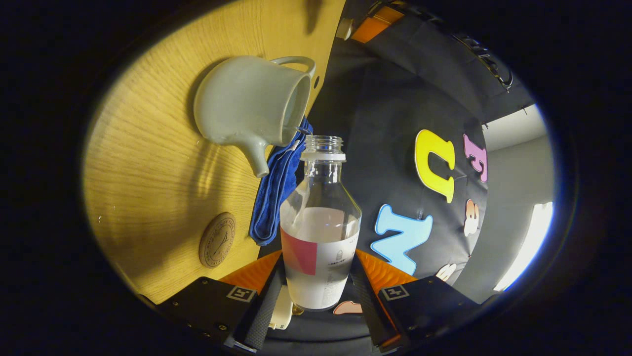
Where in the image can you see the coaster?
(217, 240)

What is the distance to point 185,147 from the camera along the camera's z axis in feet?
0.234

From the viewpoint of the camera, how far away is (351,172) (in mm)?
532

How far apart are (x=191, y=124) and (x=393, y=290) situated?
16.4cm

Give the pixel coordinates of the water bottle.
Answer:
(321, 232)

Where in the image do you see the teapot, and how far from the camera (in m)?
(252,106), 0.061 m

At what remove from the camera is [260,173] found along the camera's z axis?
7.8 cm

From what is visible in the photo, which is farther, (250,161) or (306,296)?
(306,296)

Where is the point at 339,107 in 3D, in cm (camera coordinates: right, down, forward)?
(9.3, -35.1, 58.4)

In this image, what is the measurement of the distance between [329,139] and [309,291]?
14.1 centimetres

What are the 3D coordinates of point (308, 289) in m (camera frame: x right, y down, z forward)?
(-0.008, 0.105, 0.107)

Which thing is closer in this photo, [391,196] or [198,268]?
[198,268]

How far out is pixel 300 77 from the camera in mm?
65

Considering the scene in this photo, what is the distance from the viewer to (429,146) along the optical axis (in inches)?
22.68

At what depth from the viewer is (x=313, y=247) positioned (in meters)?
0.095

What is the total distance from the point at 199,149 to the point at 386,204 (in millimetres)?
553

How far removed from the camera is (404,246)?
494 millimetres

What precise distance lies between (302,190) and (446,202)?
2.521ft

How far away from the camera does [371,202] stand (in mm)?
516

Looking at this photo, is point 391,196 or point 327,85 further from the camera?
point 327,85
